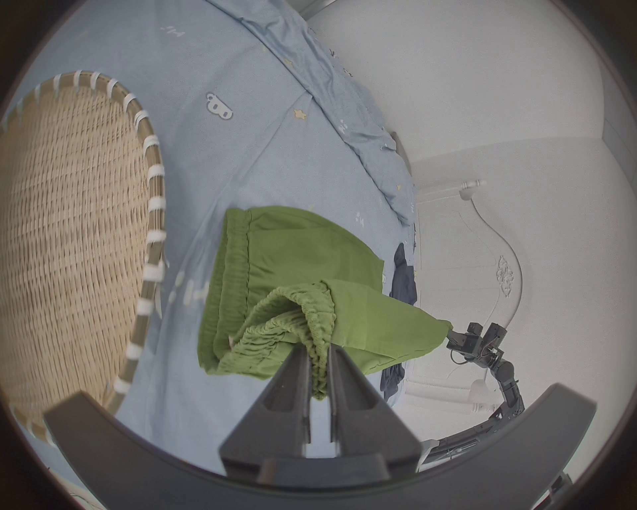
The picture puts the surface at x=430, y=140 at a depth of 119.4 cm.
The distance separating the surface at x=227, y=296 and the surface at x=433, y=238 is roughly 122.1 cm.
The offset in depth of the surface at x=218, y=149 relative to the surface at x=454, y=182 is -84.9 cm.
